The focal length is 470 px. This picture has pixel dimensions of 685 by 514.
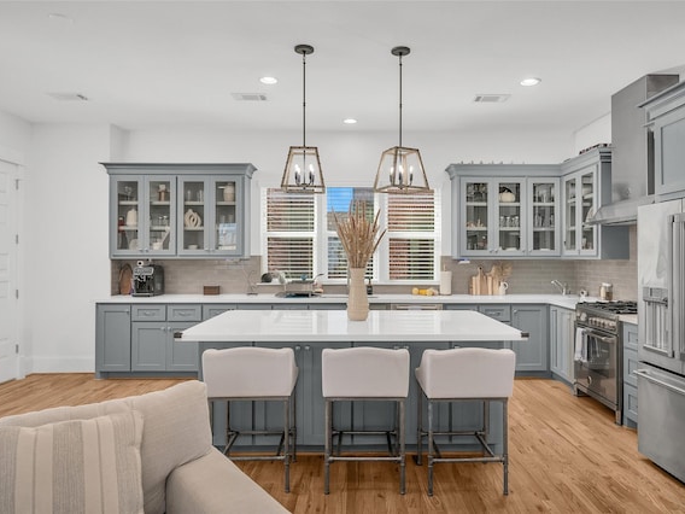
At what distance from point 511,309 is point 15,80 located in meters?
5.74

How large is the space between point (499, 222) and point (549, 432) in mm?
2882

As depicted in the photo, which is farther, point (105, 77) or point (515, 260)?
point (515, 260)

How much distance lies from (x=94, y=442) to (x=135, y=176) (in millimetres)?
5000

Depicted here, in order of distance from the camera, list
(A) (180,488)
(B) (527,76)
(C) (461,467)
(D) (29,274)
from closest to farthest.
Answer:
1. (A) (180,488)
2. (C) (461,467)
3. (B) (527,76)
4. (D) (29,274)

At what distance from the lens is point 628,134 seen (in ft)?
14.6

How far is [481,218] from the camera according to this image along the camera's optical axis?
6.09 meters

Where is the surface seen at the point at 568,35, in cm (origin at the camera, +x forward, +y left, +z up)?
(351, -170, 166)

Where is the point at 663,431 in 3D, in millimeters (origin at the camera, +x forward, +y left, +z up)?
(3078, -2135, -1157)

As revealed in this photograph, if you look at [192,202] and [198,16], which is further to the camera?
[192,202]

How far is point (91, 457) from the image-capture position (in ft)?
5.10

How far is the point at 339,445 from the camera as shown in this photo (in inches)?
126

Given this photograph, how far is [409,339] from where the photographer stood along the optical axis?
119 inches

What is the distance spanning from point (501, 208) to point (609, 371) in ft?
8.21

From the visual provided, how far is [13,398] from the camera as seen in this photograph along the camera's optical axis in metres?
5.00

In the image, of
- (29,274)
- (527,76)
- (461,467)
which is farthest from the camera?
(29,274)

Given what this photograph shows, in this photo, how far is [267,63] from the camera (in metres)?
4.11

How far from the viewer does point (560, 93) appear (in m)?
4.78

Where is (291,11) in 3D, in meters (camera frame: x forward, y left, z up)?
(3.24, 0.35, 1.67)

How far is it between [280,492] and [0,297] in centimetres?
452

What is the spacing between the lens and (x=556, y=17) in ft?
10.7

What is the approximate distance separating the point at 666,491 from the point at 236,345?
9.61 feet

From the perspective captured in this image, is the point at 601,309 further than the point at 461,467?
Yes
